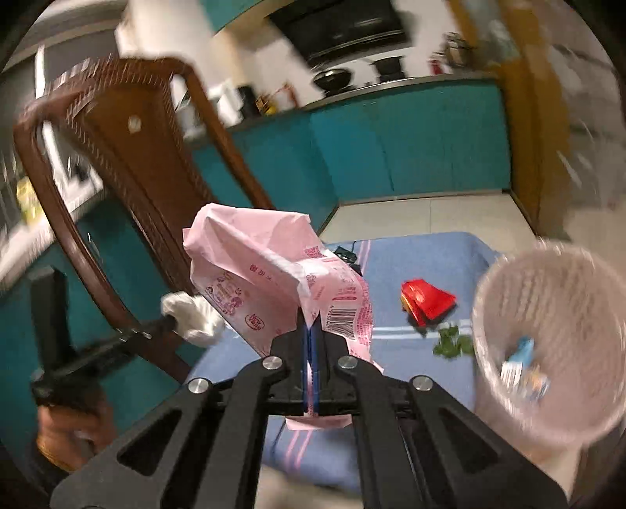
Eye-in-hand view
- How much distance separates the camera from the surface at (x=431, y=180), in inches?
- I'd say 53 in.
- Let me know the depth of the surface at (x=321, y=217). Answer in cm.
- Depth: 151 cm.
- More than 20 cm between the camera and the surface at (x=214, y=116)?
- yes
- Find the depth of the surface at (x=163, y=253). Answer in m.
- About 0.33 m.
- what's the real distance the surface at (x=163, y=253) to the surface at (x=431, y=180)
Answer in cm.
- Close to 149 cm.
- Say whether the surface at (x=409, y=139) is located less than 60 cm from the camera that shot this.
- no
